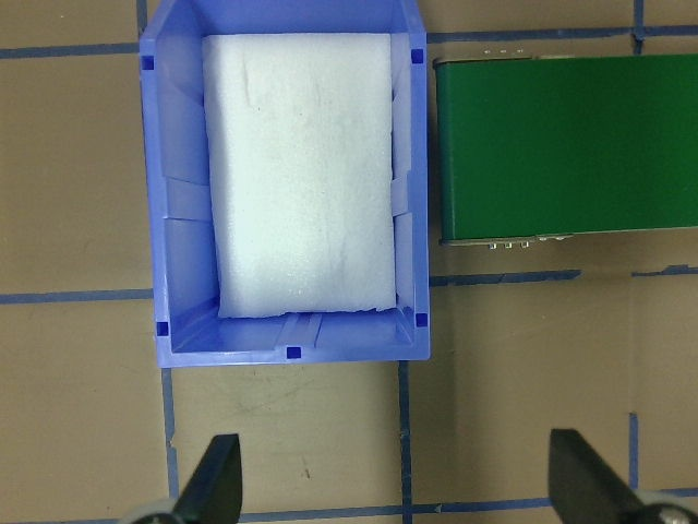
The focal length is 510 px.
I want to know how far point column 7, row 430 is from the camera.
A. 514 millimeters
B. 1155 millimeters
C. 343 millimeters
D. 771 millimeters
Answer: A. 514 millimeters
I'd like to know the distance between point column 224, row 63 and point column 292, row 504.
A. 828 millimeters
B. 442 millimeters
Answer: B. 442 millimeters
How far into the scene is point column 253, row 496, counting from the camera?
A. 526 millimeters
B. 1133 millimeters
Answer: A. 526 millimeters
Distance of point column 611, row 370 from the lens?
A. 1066 millimeters
B. 748 millimeters
C. 525 millimeters
Answer: C. 525 millimeters
Report the depth value at point column 224, row 63.
A. 164 millimeters
B. 98 millimeters
C. 275 millimeters
D. 462 millimeters
Answer: D. 462 millimeters
What's the camera depth reading for point column 326, row 372?
A. 518 millimeters
B. 1047 millimeters
Answer: A. 518 millimeters
